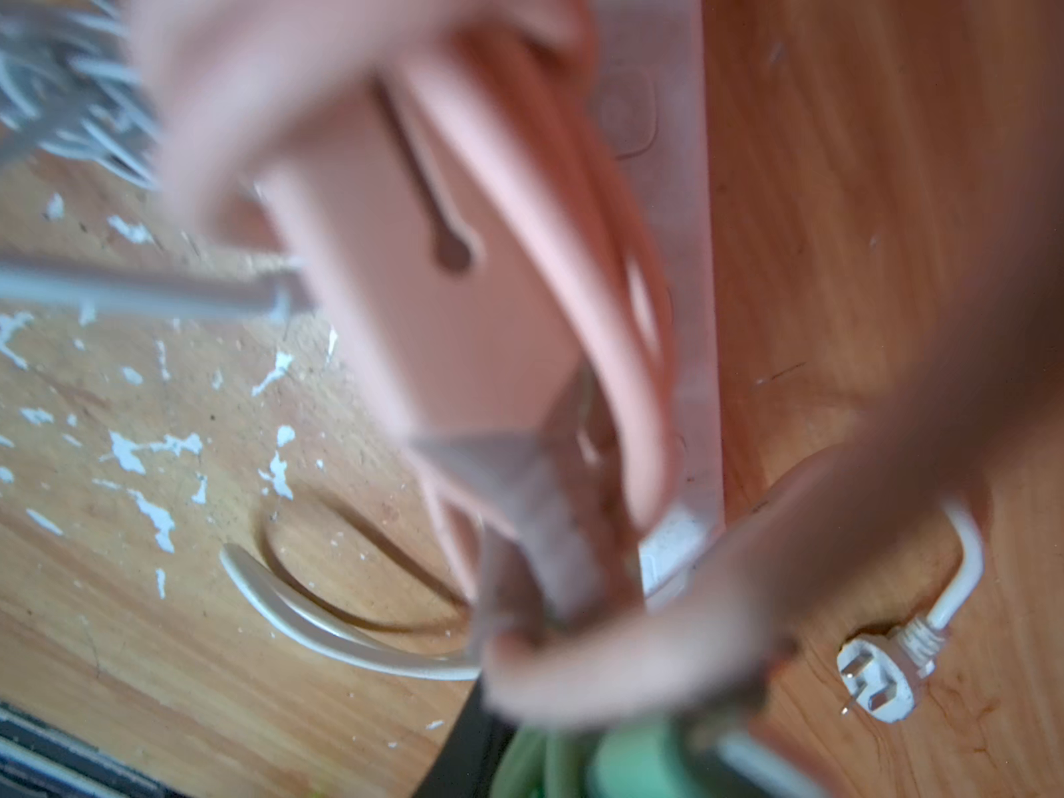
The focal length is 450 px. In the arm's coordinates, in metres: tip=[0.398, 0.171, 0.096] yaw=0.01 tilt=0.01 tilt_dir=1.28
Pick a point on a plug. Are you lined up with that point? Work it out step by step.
Plug: at (879, 679)
Going straight down, the gripper lands at: (578, 432)
Offset right in the image: about 0.135 m
Offset up in the image: about -0.111 m
Image right, in the arm's axes = (cos(yaw), sin(yaw)) = (cos(0.01), sin(0.01)) = (1.000, 0.010)
Image up, in the arm's axes = (-sin(yaw), cos(yaw)) = (-0.010, 1.000)
Move = offset right * image right + offset up * image up = 0.135 * (1.000, 0.010) + (-0.111) * (-0.010, 1.000) = (0.136, -0.110) m
Target = tip + move = (0.398, 0.171) + (0.136, -0.110) = (0.534, 0.061) m
Distance to move = sqrt(0.136^2 + (-0.110)^2) = 0.175 m
Lined up (within 0.02 m)? 0.175 >= 0.02, so no
